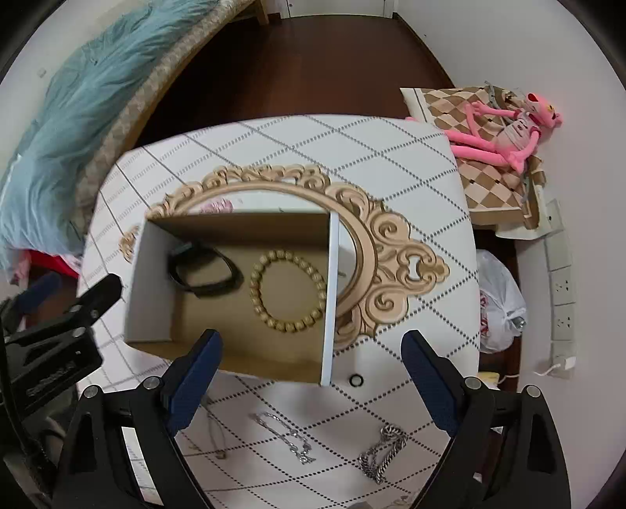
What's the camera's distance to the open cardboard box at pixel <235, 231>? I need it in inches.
about 8.1 in
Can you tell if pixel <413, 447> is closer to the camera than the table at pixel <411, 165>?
yep
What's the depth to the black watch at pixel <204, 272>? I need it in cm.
about 23.8 cm
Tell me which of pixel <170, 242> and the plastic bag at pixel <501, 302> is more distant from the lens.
the plastic bag at pixel <501, 302>
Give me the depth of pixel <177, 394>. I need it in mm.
about 66 mm
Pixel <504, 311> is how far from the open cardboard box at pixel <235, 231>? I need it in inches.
about 23.3 in
